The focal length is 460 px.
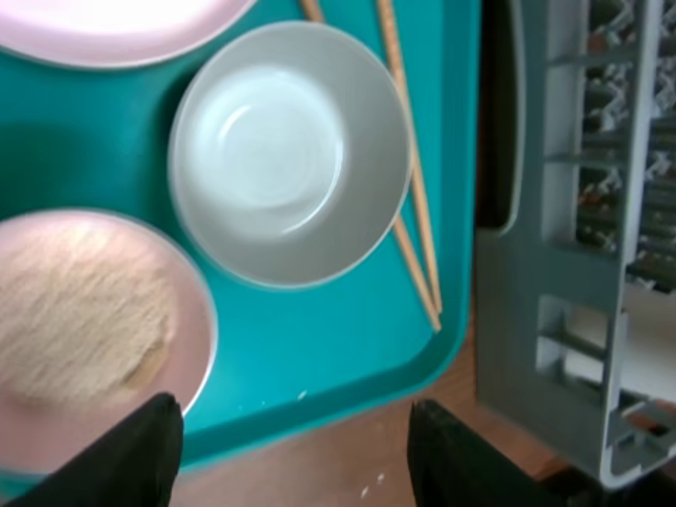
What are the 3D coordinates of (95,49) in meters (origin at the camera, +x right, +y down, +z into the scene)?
(-0.108, -0.090, 0.193)

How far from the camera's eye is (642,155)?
9.51 inches

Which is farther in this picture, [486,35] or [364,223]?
[486,35]

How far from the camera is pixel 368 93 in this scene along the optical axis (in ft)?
0.764

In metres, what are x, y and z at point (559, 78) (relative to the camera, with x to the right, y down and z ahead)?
(0.121, -0.097, 0.262)

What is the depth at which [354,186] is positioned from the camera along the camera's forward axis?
262mm

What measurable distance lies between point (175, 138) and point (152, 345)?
0.111 m

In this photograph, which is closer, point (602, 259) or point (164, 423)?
point (164, 423)

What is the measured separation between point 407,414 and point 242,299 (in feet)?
0.568

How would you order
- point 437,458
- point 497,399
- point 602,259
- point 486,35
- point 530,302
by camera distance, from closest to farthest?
point 437,458
point 602,259
point 486,35
point 530,302
point 497,399

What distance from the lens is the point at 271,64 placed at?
22.3 cm

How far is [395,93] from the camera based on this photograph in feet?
0.734

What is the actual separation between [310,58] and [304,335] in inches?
6.42

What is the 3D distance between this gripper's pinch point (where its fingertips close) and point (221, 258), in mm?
125

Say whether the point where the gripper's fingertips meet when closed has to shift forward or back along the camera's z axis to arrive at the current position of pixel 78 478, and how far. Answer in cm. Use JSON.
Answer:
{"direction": "back", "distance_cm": 3.8}

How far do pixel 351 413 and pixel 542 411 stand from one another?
0.450 ft

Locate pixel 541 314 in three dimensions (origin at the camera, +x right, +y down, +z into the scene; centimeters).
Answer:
(13.3, 4.0, 31.4)

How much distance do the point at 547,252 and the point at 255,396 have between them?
0.669ft

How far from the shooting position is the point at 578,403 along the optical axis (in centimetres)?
30.5

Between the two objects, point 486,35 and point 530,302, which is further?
point 530,302

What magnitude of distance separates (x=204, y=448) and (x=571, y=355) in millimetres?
241

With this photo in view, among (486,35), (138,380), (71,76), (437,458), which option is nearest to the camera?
(437,458)

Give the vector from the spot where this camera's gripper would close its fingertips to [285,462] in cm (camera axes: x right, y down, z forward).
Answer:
(-2.8, 11.2, 22.1)

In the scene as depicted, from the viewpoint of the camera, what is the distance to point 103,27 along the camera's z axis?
197 mm

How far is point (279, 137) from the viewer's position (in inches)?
9.73

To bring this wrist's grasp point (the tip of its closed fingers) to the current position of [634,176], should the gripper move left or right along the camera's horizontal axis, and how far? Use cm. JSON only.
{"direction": "right", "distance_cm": 15.8}

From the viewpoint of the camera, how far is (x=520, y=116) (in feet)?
0.936
